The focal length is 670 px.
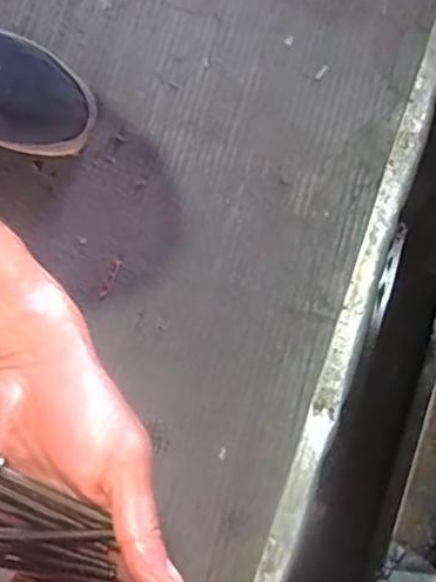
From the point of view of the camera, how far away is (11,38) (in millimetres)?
612

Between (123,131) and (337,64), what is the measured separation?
0.693 feet

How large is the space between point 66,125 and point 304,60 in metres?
0.232

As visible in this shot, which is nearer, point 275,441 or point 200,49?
point 275,441

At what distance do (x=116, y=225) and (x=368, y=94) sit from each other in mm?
265

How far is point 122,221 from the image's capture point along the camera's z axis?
0.598 metres

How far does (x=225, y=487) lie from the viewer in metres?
0.555

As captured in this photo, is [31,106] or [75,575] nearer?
[75,575]

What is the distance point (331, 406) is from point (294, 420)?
11.3 cm

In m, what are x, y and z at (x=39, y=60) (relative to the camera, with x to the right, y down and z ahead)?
(-0.164, -0.211, 0.606)

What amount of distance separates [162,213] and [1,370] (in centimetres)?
30.7

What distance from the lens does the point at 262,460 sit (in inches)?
21.99

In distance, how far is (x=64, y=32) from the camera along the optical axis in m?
0.639

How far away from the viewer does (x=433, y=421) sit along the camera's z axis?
1.316ft

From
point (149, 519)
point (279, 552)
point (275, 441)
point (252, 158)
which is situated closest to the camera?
point (149, 519)

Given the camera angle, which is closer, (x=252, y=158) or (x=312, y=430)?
(x=312, y=430)

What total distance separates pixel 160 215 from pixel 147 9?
211 millimetres

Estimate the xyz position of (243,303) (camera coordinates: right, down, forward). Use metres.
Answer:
(0.023, 0.012, 0.590)

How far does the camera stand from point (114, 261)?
1.927 feet

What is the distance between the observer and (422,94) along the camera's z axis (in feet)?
1.632

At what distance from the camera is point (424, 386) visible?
40.2 cm

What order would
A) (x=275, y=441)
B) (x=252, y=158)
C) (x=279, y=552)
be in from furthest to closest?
(x=252, y=158) > (x=275, y=441) > (x=279, y=552)

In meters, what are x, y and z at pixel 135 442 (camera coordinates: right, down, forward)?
(-0.037, 0.069, 0.301)
